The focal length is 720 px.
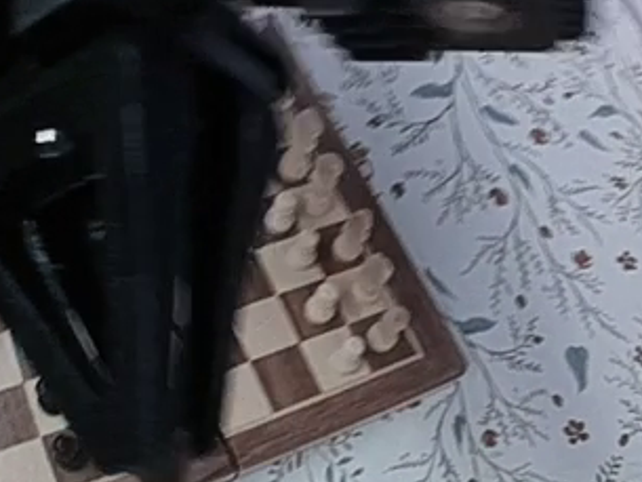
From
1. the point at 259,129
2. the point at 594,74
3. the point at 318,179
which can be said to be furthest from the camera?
the point at 594,74

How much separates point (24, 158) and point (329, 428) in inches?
10.54

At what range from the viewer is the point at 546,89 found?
56.1 centimetres

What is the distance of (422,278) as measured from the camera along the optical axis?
0.42 meters

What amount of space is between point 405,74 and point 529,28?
1.375 ft

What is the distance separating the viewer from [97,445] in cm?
12.9

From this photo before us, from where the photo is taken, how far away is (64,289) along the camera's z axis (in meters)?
0.14

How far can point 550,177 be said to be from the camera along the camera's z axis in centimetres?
51.6

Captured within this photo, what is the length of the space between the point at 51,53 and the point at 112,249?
0.04 m

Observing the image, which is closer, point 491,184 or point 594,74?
point 491,184

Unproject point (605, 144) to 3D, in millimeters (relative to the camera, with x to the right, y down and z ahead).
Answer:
(228, -79, 545)

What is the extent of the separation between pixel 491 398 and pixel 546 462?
0.05 metres

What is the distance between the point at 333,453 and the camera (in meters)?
0.39

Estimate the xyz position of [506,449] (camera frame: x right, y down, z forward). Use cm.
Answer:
(11.0, 12.4, 40.7)

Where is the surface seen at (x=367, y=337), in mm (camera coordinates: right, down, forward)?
(26, 54, 398)

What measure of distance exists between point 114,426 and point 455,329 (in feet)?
1.10

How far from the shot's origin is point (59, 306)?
0.461 feet

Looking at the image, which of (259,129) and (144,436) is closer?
(144,436)

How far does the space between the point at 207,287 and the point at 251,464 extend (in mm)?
234

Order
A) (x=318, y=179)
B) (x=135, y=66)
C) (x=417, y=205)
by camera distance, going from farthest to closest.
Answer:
(x=417, y=205), (x=318, y=179), (x=135, y=66)

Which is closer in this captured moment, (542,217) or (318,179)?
(318,179)

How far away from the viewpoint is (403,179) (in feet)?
1.60

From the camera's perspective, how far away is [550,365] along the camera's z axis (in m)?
0.44
